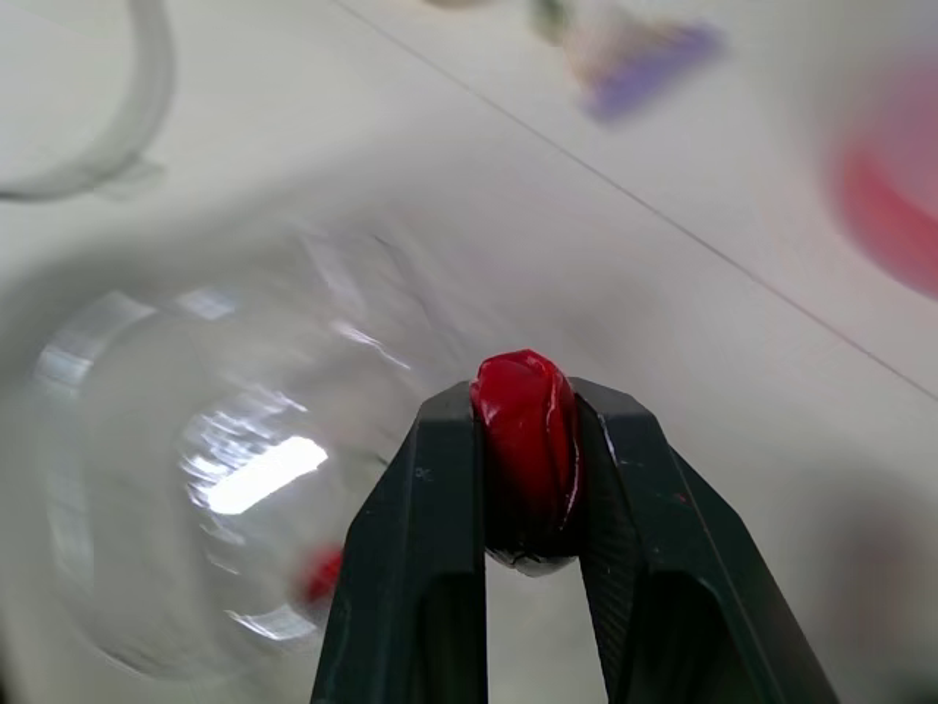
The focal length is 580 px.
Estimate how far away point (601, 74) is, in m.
0.38
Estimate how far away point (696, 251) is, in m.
0.30
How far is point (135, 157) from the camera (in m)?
0.39
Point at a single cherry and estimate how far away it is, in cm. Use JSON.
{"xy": [523, 448], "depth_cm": 7.5}
